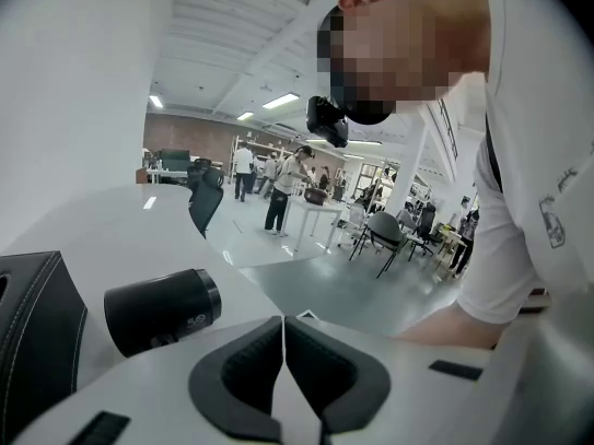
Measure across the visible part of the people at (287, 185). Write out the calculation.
True span: about 156.1 cm
Endpoints: (265, 226), (310, 146)
Apparent span = sqrt((310 - 265)^2 + (226 - 146)^2) = 92 px
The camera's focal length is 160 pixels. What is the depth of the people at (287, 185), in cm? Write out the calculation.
Distance from the camera = focal length * true span / apparent span = 160 * 156.1 / 92 = 271.5 cm
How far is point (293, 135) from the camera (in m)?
5.059
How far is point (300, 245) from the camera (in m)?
2.811
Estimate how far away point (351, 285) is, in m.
1.817
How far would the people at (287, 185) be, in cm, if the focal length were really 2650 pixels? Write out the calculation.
Distance from the camera = focal length * true span / apparent span = 2650 * 156.1 / 92 = 4496.4 cm
